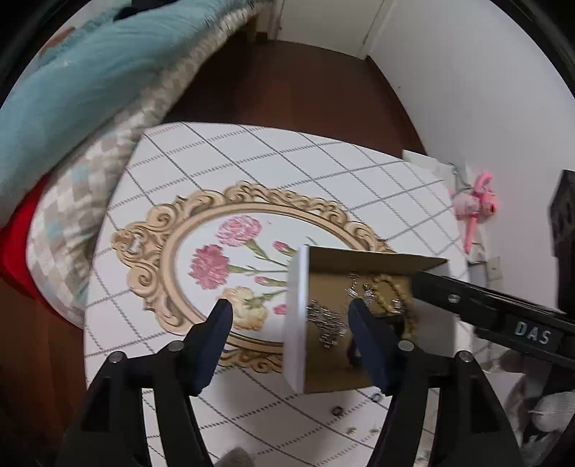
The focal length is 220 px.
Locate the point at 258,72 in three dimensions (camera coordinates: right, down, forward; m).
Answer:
(-0.196, -1.083, 1.076)

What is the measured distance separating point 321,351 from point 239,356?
8.7cm

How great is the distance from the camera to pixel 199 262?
8.89 inches

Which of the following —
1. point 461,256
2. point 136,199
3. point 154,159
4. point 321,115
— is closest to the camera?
point 136,199

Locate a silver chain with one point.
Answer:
(325, 319)

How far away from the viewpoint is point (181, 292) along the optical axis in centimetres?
21.1

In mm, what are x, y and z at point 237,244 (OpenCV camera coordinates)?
(-58, 1, 241)

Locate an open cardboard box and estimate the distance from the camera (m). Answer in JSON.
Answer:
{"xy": [298, 316], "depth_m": 0.159}

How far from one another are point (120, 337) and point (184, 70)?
0.57 m

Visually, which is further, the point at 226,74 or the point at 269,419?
the point at 226,74

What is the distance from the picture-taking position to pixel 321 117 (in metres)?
1.01

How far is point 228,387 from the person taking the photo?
0.614 feet

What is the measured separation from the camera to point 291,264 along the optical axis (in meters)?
0.22

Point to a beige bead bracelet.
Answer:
(389,287)

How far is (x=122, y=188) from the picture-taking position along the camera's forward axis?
9.12 inches

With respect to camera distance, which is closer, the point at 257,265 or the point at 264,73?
the point at 257,265

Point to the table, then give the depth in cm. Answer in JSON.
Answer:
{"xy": [287, 165], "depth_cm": 29.0}

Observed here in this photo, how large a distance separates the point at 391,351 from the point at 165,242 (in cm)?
24.2

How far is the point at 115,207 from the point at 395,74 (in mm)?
1837

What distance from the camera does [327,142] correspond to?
32.1cm

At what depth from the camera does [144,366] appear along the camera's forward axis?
61mm
